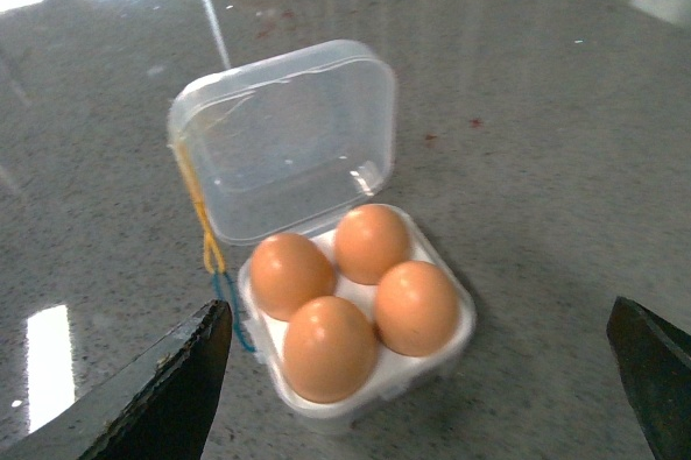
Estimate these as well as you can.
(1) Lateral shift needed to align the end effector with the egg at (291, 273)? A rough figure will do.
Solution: left 5 centimeters
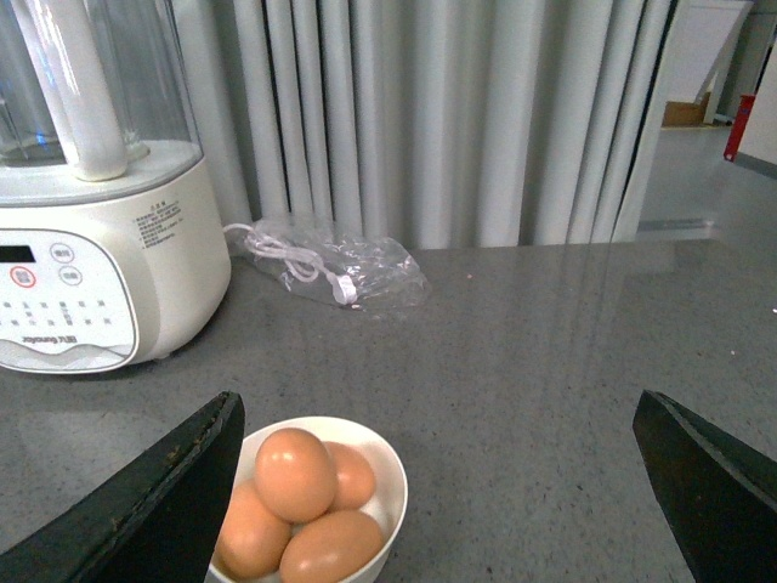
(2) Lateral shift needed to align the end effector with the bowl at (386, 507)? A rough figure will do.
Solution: left 1 centimeter
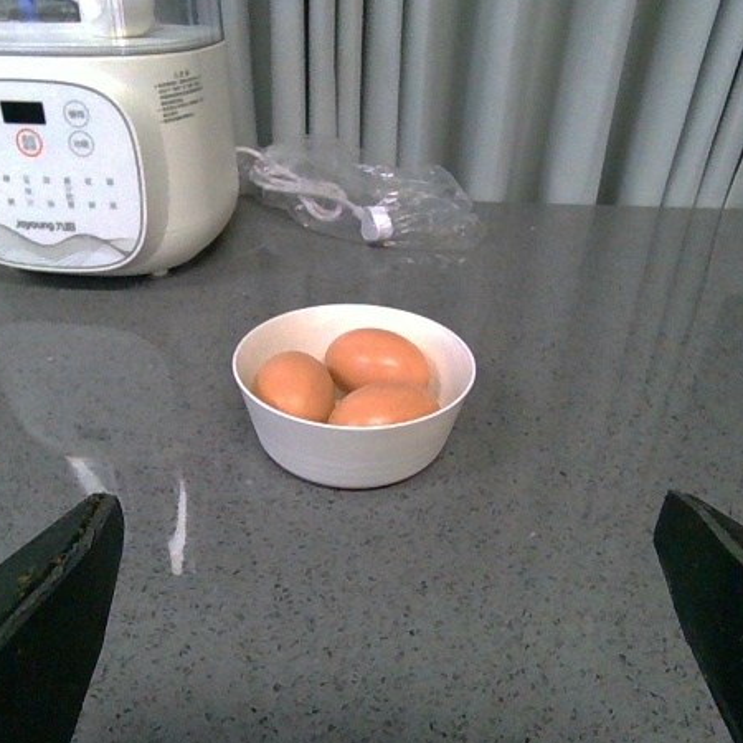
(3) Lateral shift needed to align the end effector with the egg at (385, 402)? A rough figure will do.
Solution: right 2 centimeters
